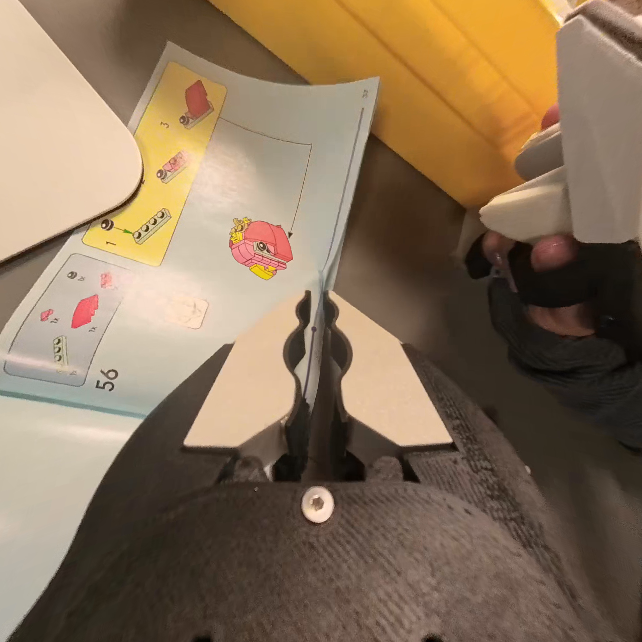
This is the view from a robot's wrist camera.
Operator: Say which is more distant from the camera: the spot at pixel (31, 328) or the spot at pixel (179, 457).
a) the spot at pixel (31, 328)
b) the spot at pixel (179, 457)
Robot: a) the spot at pixel (31, 328)
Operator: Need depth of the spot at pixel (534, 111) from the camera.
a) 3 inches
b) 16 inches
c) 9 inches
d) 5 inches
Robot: d) 5 inches
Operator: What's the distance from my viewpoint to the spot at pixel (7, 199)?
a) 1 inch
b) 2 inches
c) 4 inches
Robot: c) 4 inches
